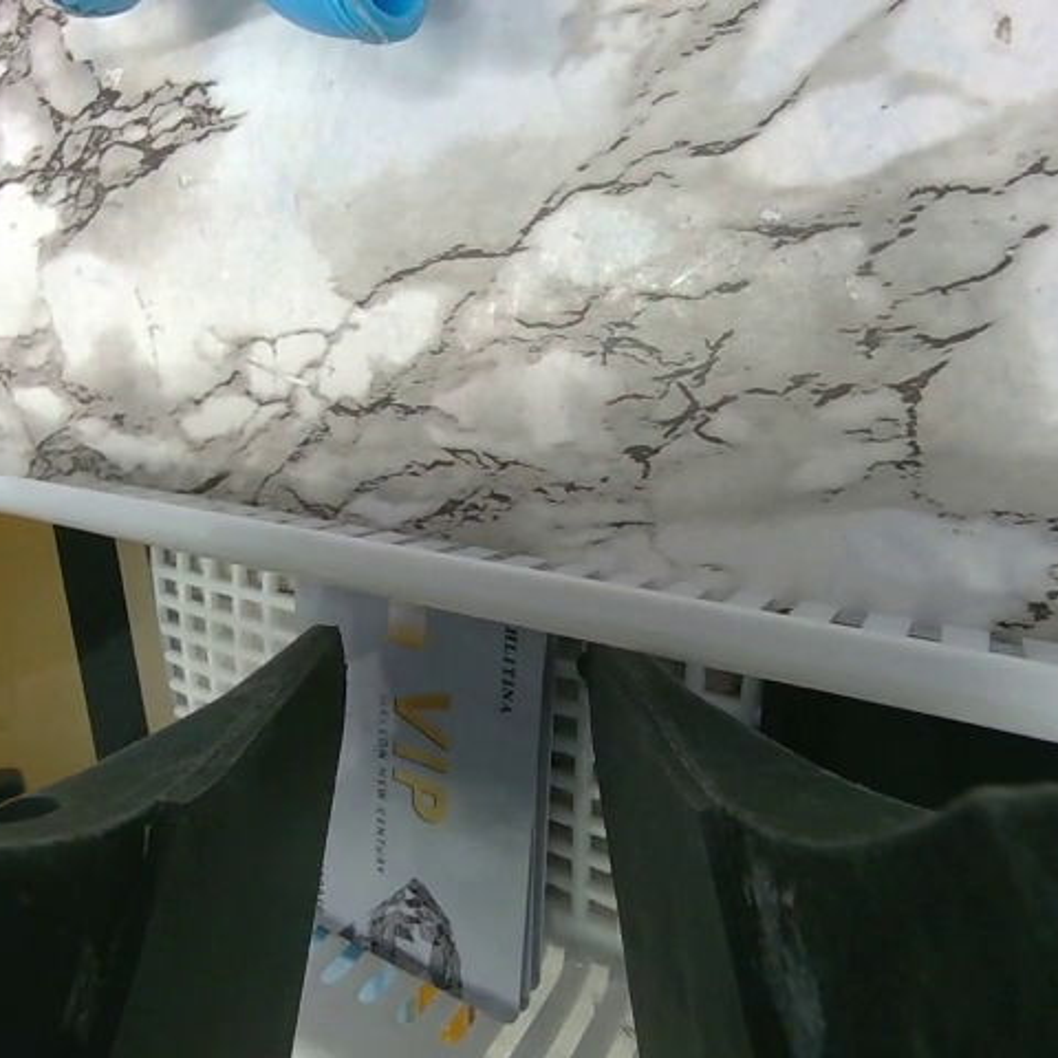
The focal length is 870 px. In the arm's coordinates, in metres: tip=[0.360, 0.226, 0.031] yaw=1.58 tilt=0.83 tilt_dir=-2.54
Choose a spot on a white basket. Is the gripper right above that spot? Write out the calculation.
White basket: at (221, 596)
Where the gripper would land: (466, 646)
Gap right in the picture ≈ -0.075 m
Gap up in the picture ≈ -0.004 m
Picture right, in the arm's axes = (cos(yaw), sin(yaw)) = (cos(1.58), sin(1.58)) = (-0.009, 1.000)
Picture up, in the arm's axes = (-sin(yaw), cos(yaw)) = (-1.000, -0.009)
Move = gap right × picture right + gap up × picture up = -0.075 × (-0.009, 1.000) + (-0.004) × (-1.000, -0.009) = (0.005, -0.075) m
Target = tip + move = (0.360, 0.226) + (0.005, -0.075) = (0.365, 0.151) m
Length of the move = √(0.005² + (-0.075)²) = 0.075 m
Lined up (within 0.02 m)? 0.075 ≥ 0.02, so no
